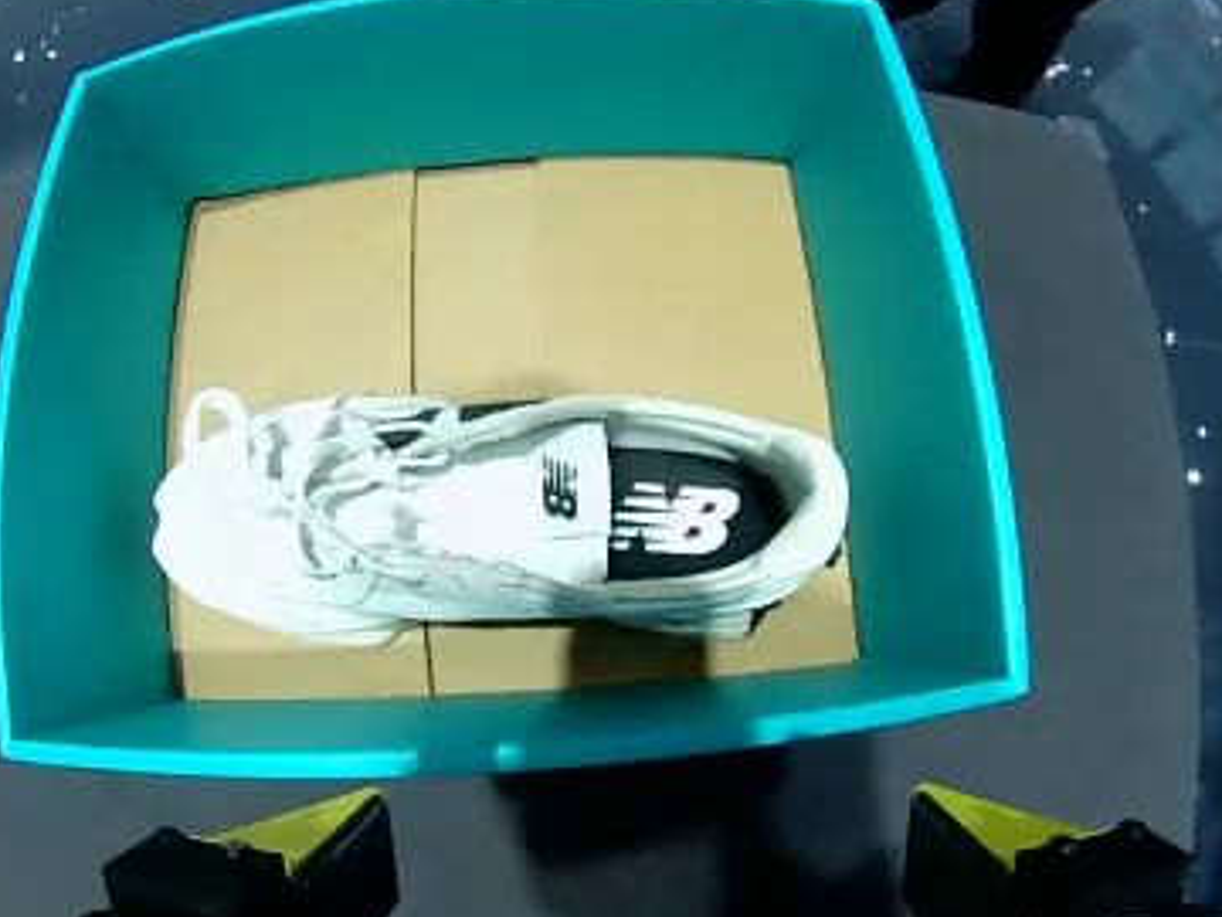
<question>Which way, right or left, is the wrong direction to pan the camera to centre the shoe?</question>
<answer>right</answer>
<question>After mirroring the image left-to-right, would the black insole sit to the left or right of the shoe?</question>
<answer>left</answer>
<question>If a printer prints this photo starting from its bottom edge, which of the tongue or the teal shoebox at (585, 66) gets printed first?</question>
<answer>the tongue</answer>
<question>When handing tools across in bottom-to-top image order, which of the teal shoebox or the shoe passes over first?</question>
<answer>the shoe</answer>
